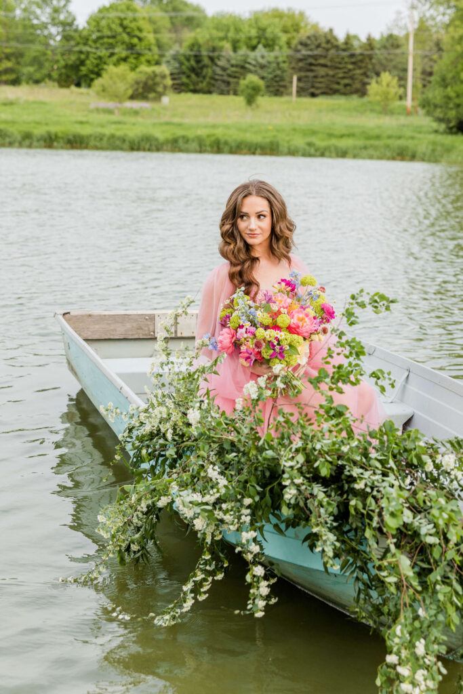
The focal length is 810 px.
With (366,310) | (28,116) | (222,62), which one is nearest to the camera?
(366,310)

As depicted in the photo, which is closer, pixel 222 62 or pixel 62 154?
pixel 62 154

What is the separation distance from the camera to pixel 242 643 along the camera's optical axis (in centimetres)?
369

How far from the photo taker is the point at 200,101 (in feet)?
204

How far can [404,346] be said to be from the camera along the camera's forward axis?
8789 mm

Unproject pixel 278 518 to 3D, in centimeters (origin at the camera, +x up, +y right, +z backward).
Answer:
(-69, 19, -327)

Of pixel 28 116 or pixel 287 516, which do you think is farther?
pixel 28 116

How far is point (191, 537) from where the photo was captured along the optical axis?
4.72 meters

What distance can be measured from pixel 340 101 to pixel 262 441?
6805 cm

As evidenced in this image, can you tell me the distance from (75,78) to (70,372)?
3031 inches

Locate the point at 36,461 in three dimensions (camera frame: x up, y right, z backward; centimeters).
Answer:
(-81, -139, -575)

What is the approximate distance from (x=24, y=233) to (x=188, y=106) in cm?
4618

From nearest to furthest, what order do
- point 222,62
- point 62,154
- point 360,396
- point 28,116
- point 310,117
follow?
1. point 360,396
2. point 62,154
3. point 28,116
4. point 310,117
5. point 222,62

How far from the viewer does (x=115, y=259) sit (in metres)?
13.3

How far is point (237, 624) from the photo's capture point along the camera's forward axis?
12.6 ft

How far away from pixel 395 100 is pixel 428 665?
62065 millimetres

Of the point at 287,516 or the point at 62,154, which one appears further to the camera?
the point at 62,154

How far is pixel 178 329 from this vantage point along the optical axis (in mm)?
7172

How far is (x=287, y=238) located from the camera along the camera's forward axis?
427 centimetres

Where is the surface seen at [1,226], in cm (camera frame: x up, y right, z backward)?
(233, -446, -1562)

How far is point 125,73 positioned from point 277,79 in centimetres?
2038

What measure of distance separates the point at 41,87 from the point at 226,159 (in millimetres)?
43268

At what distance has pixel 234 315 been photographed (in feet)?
12.5
